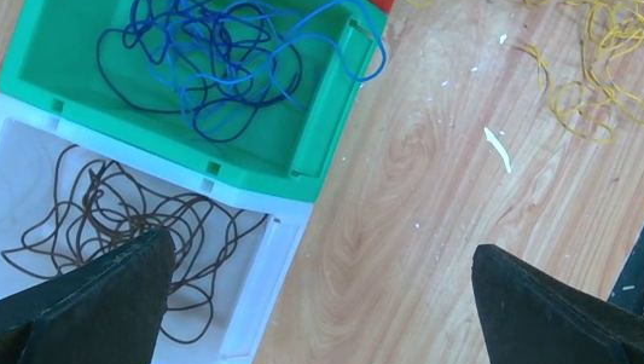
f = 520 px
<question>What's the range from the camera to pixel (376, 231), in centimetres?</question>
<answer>Roughly 35.4cm from the viewpoint.</answer>
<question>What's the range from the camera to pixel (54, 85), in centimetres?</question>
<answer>Roughly 29.4cm from the viewpoint.</answer>
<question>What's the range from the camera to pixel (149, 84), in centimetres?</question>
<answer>Roughly 34.6cm from the viewpoint.</answer>
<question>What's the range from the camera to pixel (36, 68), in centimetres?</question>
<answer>Roughly 28.1cm from the viewpoint.</answer>
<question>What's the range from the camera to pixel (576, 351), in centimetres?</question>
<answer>Roughly 8.7cm from the viewpoint.</answer>
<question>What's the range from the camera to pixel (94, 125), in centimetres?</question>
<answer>Roughly 27.4cm from the viewpoint.</answer>
